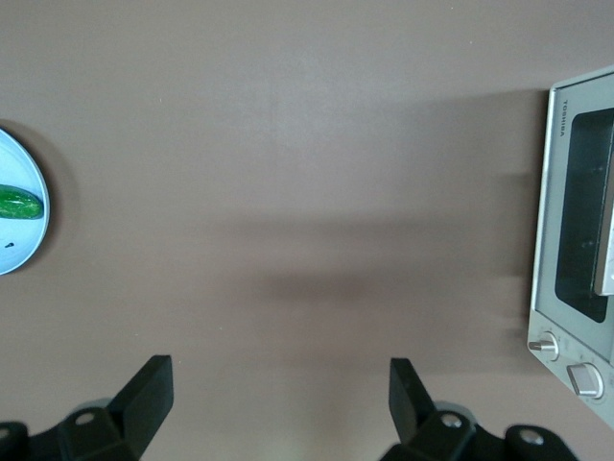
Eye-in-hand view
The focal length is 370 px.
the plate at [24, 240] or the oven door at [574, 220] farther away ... The plate.
